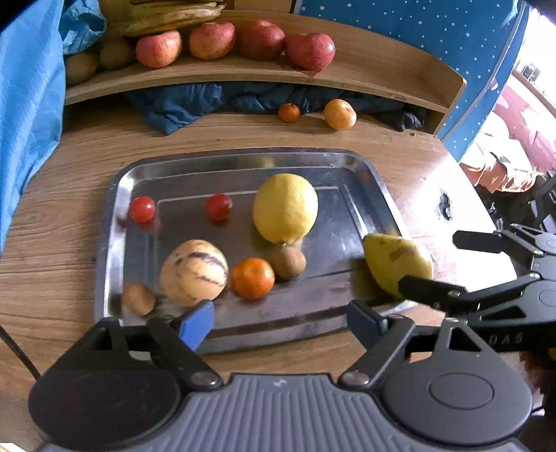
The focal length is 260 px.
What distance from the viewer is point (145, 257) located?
0.209 meters

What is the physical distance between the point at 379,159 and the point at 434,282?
242 mm

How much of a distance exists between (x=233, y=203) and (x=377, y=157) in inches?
8.57

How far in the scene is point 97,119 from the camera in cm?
29.6

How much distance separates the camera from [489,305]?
0.099 metres

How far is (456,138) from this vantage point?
0.491 meters

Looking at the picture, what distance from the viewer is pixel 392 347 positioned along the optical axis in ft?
0.236

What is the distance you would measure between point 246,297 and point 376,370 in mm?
156

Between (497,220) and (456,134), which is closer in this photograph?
(456,134)

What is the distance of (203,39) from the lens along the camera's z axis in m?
0.251

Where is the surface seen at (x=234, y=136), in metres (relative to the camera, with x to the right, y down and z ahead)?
(-0.058, -0.133, 0.309)

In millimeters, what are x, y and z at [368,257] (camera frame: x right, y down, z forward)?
(81, 16, 223)

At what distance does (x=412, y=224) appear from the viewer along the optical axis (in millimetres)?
281

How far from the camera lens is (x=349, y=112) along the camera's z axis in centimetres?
32.1

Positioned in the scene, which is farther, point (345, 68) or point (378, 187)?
point (345, 68)

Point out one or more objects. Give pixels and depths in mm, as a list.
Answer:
- brown kiwi [287, 263]: 207 mm
- large lemon [285, 208]: 201 mm
- mandarin [253, 278]: 191 mm
- yellow-green pear [396, 263]: 196 mm
- steel tray [115, 195]: 219 mm
- striped melon [194, 272]: 164 mm

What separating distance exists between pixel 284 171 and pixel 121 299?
21.4 centimetres

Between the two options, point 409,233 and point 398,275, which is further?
point 409,233
